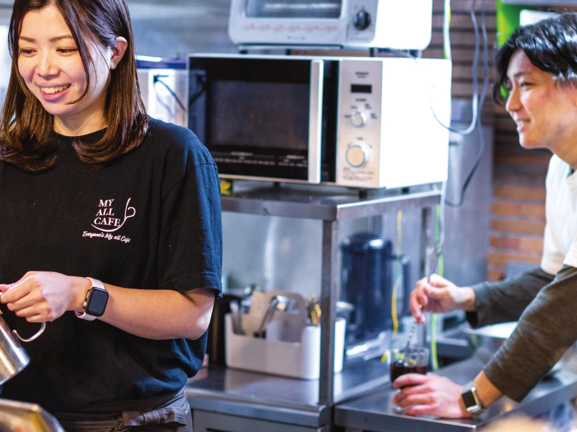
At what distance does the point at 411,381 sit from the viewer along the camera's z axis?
233 centimetres

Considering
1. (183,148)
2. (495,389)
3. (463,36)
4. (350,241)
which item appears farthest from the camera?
(463,36)

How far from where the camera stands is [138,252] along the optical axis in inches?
62.0

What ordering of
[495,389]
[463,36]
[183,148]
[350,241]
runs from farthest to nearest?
[463,36], [350,241], [495,389], [183,148]

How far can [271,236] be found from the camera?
324cm

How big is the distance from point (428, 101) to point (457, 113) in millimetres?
940

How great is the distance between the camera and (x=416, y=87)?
2542 millimetres

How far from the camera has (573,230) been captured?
7.65 ft

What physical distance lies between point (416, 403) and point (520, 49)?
0.93m

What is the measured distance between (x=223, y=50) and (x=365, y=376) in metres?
1.38

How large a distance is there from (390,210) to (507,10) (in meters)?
1.43

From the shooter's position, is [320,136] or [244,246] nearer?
[320,136]

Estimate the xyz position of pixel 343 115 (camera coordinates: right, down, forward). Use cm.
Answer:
(15, -27, 244)

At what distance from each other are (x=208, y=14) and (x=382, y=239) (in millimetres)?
1082

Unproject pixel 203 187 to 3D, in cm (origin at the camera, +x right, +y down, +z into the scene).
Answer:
(-15, -5, 158)

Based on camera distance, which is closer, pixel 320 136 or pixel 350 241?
pixel 320 136

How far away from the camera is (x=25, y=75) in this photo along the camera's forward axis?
1528 millimetres

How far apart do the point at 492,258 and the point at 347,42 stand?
1.71 m

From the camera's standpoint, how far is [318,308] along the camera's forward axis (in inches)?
106

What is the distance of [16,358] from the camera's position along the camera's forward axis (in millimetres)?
1413

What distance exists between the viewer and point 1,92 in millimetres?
3241

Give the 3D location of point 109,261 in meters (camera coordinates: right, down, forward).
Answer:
(-0.31, 0.08, 1.57)

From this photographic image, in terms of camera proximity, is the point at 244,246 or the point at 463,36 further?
the point at 463,36
